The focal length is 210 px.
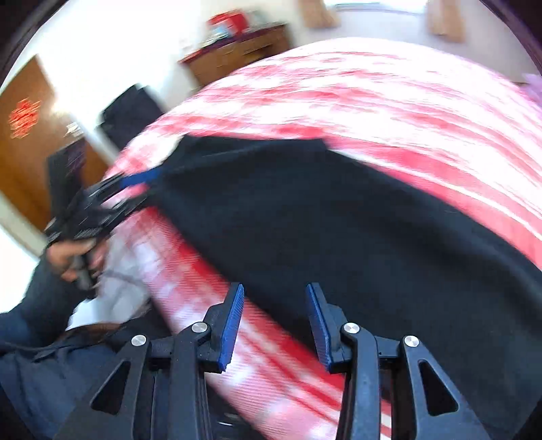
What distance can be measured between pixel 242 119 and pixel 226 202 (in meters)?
0.222

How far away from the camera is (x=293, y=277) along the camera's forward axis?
0.516ft

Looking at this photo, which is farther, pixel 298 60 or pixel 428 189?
pixel 298 60

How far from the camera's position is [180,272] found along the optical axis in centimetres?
20.4

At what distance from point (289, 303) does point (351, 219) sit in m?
0.085

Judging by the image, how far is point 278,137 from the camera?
0.278 metres

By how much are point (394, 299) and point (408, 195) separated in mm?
96

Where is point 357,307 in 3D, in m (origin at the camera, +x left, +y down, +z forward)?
(-0.059, 0.052, 0.128)

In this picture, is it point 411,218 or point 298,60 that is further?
point 298,60

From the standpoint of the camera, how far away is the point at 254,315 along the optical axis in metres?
0.157

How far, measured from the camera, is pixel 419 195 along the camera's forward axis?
15.3cm

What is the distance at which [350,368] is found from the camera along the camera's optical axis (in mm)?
58

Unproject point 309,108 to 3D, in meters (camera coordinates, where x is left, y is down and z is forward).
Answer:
(-0.064, -0.211, 0.307)

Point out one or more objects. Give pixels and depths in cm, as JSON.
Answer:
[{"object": "pants", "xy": [339, 237], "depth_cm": 16.1}]

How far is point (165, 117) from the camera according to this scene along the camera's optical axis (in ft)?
1.817

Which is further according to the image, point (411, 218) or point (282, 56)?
point (282, 56)

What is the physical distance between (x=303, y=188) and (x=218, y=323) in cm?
15.3

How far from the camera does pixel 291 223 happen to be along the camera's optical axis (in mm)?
181
